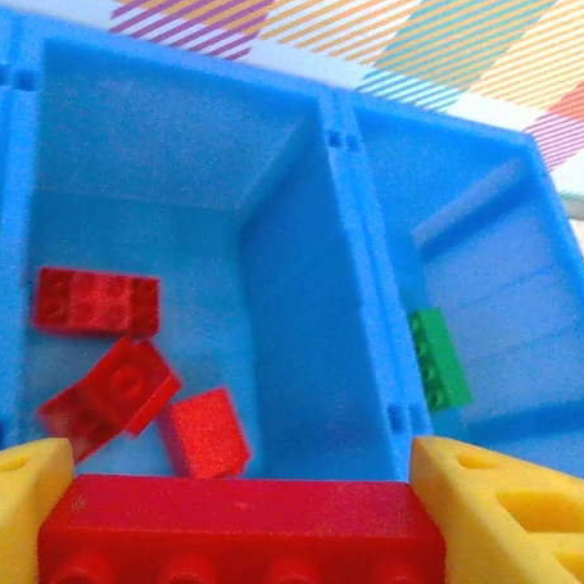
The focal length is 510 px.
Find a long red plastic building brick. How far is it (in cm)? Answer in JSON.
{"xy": [240, 526], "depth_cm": 7.3}
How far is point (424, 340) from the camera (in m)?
0.322
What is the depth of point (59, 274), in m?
0.259
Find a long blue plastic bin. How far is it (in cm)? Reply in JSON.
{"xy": [345, 289], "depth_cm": 22.3}
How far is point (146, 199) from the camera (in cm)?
31.3
